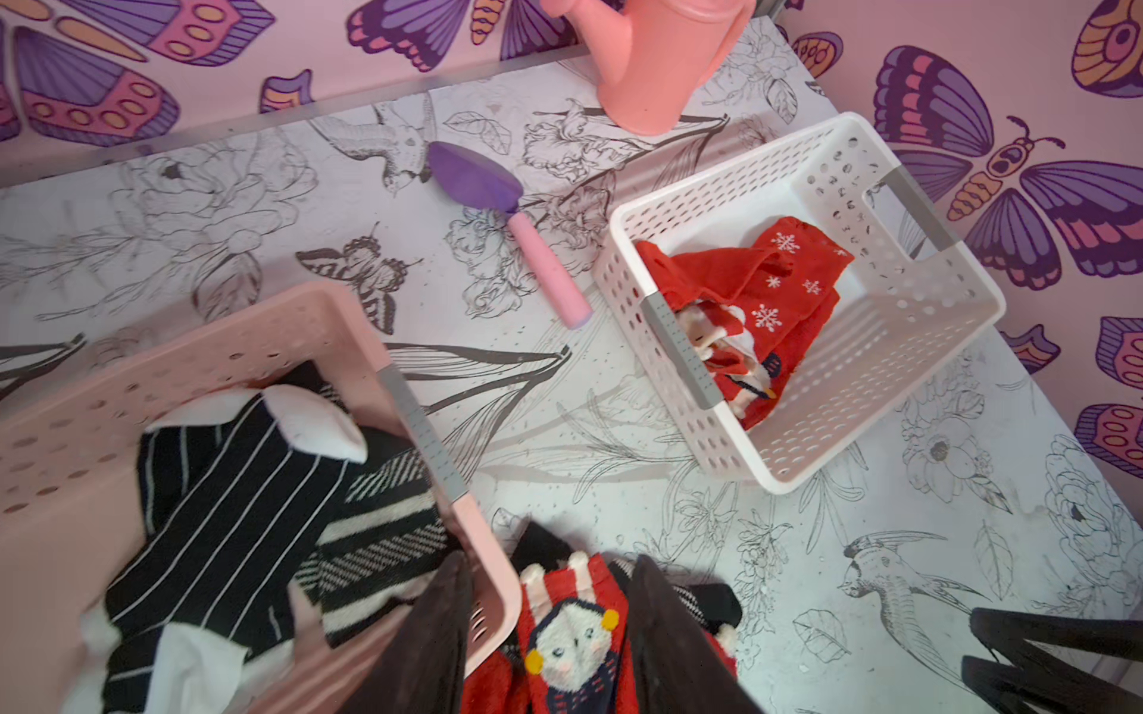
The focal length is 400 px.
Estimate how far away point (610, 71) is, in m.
0.379
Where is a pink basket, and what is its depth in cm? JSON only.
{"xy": [105, 412], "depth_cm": 21.1}
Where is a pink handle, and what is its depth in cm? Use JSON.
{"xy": [569, 303], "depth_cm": 32.5}
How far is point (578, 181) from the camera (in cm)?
39.2
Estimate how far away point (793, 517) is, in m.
0.332
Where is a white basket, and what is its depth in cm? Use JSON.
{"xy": [914, 308], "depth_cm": 38.6}
